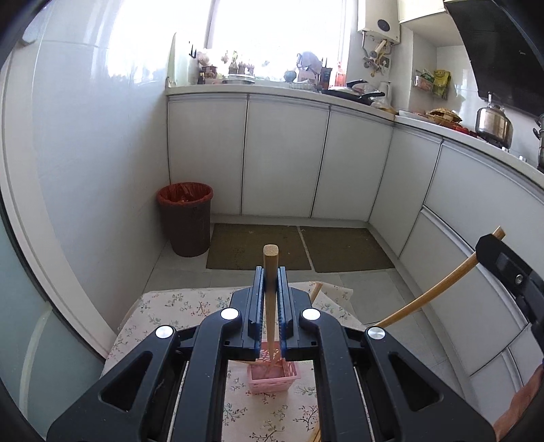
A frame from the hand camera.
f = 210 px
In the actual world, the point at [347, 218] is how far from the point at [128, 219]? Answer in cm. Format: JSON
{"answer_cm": 118.4}

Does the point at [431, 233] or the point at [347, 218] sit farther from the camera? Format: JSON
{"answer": "point at [347, 218]"}

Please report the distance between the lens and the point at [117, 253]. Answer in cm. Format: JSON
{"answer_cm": 55.4}

